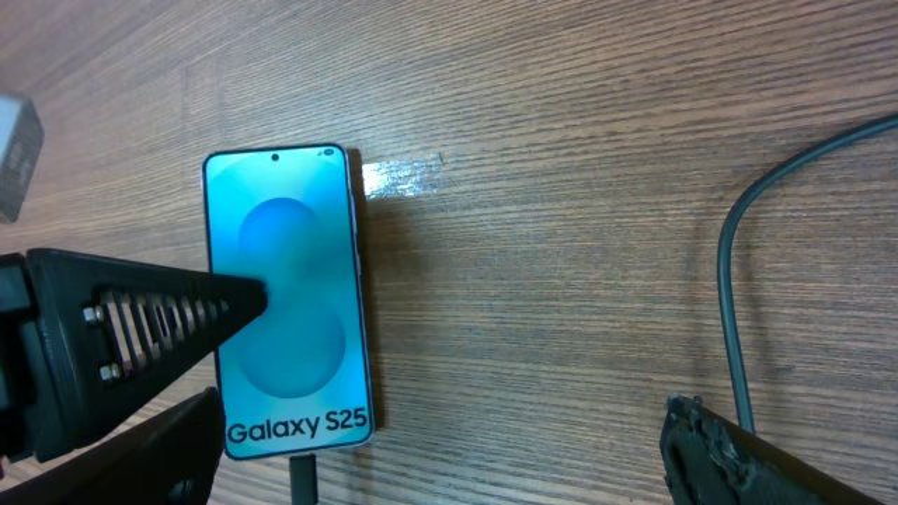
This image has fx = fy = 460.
**How big is the sideways gap from the hand to the phone at [282, 230], and which way in m?**
left by 0.075m

**What's the distance from my viewpoint to the phone at [282, 230] in m?**
approximately 0.209m

